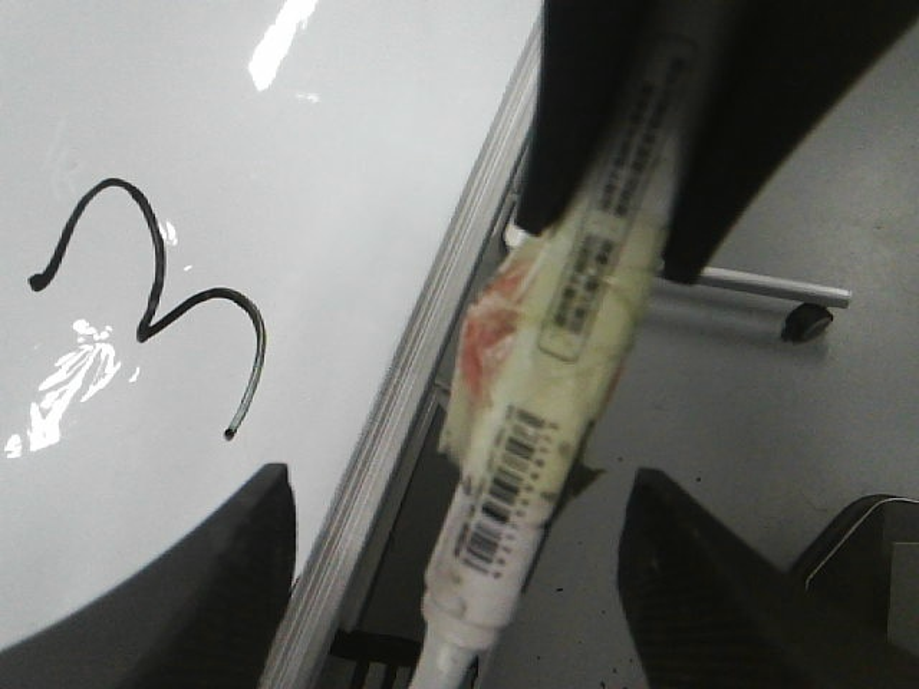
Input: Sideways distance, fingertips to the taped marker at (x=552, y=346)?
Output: Right by 0.013 metres.
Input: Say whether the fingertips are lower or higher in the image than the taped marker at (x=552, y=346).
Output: Lower.
